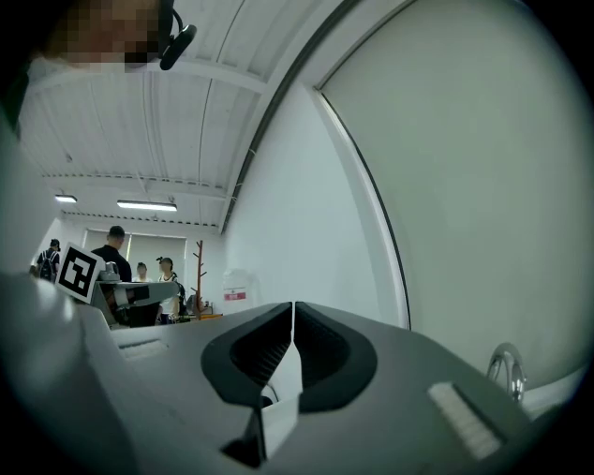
Camera distance of the surface at (202, 163) (m)? Format: JSON
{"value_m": 1.67}
Can you tell how far the surface at (201, 180) is from the camera (m)? Format: JSON
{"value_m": 1.97}
In this picture, how far from the camera is the surface at (213, 230) (m)? Format: JSON
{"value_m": 3.71}
Is the surface at (199, 167) less than 0.8 metres out from the lens? Format: JSON
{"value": false}
Camera-to-surface at (245, 185) range (m)? Format: JSON
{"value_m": 1.87}
Next, the distance between the surface at (199, 167) and the surface at (201, 180). (Unit: m) Format: JSON
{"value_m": 0.31}
i need the depth for the surface at (250, 243)
(Unit: m) Format: JSON
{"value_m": 1.35}
In three-dimensional space, how far apart are the surface at (220, 226) and the surface at (213, 230) (m)? Format: JSON
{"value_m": 0.63}
